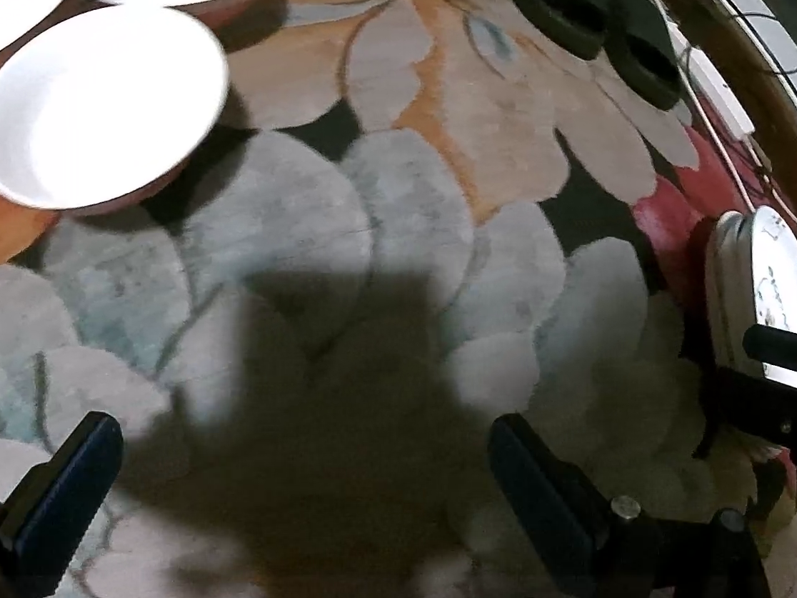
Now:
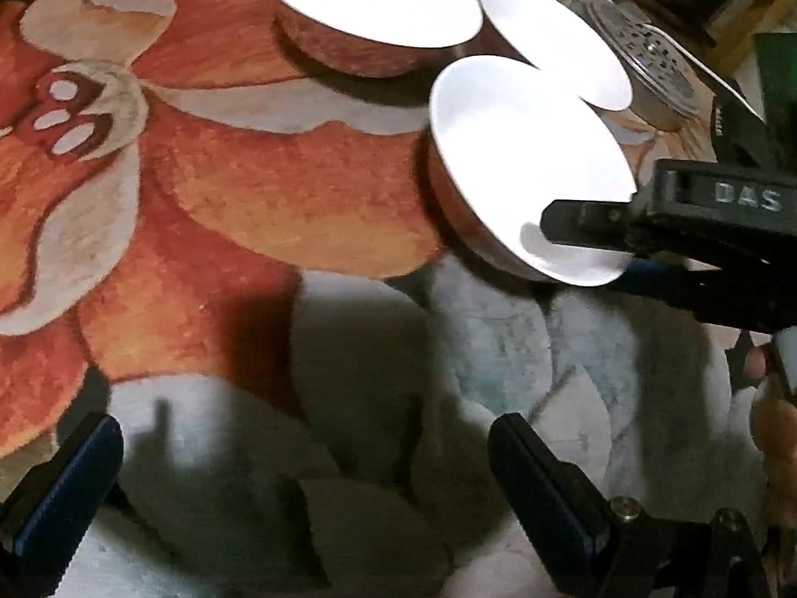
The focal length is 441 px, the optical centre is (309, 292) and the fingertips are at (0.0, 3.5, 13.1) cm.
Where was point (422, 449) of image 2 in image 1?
[51, 399]
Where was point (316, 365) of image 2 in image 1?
out of view
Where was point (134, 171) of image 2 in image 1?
out of view
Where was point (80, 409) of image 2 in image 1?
out of view
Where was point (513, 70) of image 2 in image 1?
[66, 33]
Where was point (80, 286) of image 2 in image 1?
out of view
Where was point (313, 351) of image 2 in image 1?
out of view
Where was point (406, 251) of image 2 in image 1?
[26, 229]
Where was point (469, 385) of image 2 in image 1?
[88, 332]
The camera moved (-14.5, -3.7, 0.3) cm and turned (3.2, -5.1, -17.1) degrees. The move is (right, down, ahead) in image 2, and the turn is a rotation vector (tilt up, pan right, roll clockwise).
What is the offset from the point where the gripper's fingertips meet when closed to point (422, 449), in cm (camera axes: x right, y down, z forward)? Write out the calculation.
In image 1: (51, 399)
Lens distortion: too large to triangulate
Depth: about 15.7 cm
Right of the camera: about 4.3 cm
Down from the camera: about 6.0 cm
Offset = (right, down, depth) - fingertips = (4.3, 6.0, 15.7) - (0.0, 3.5, 13.1) = (4.3, 2.5, 2.6) cm
Would closing now pinch that exact spot? no
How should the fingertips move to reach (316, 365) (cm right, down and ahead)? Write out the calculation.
In image 1: out of view, so can't triangulate
Depth: about 16.1 cm
Right of the camera = (x - centre x) * depth / focal length = (316 - 309) * 16.1 / 441 = 0.3 cm
Down from the camera = (y - centre y) * depth / focal length = (365 - 292) * 16.1 / 441 = 2.7 cm
Offset = (right, down, depth) - fingertips = (0.3, 2.7, 16.1) - (0.0, 3.5, 13.1) = (0.3, -0.8, 3.0) cm
Would closing now pinch that exact spot? no
